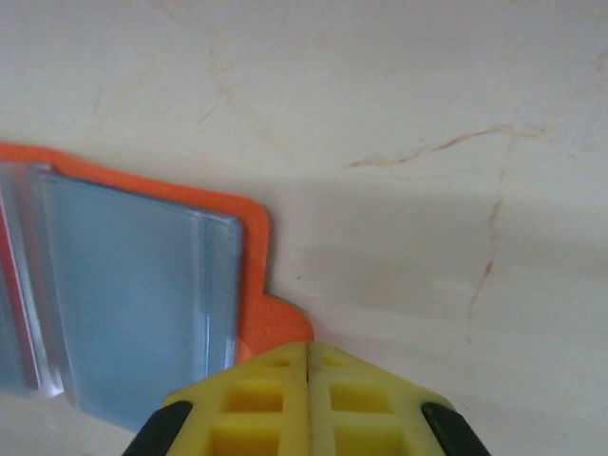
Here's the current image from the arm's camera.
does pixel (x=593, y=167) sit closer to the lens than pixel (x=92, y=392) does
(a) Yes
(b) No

a

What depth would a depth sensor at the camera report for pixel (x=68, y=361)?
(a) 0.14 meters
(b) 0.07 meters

a

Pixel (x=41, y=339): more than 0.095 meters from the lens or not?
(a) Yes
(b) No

a

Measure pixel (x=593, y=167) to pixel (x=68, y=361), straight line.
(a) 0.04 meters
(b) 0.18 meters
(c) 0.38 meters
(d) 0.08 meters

b

